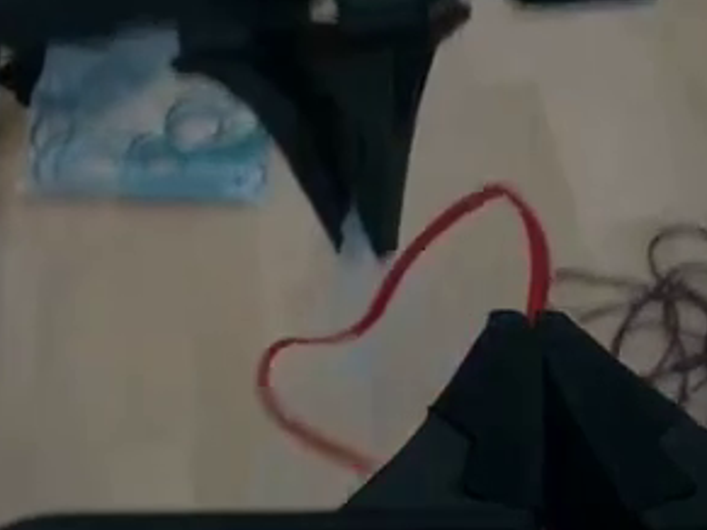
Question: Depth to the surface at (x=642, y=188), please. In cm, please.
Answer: 38.9 cm.

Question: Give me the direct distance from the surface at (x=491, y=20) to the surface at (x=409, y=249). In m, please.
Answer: 0.151 m.

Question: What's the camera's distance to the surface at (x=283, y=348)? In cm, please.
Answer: 41.7 cm.

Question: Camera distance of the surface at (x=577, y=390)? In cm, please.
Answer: 8.0 cm.

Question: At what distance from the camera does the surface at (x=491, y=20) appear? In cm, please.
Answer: 45.2 cm.

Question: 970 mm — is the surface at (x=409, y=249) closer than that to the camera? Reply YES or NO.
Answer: YES.

